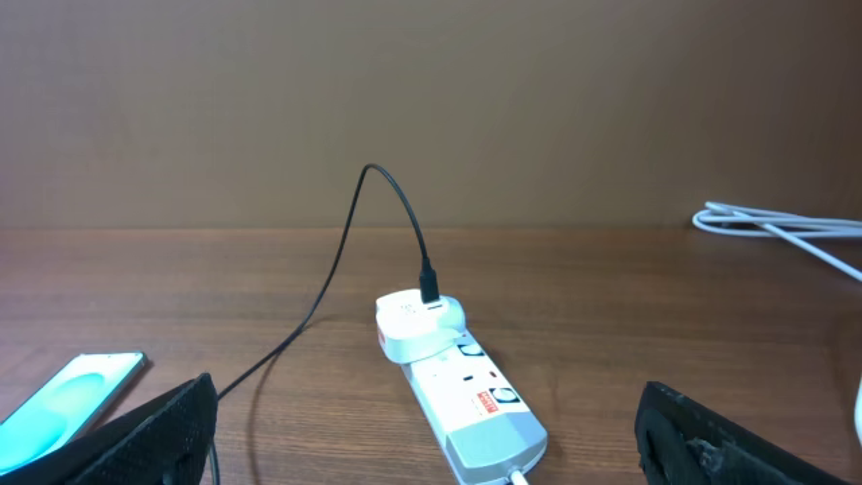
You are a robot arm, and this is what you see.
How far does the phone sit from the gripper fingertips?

approx. 38.2 cm

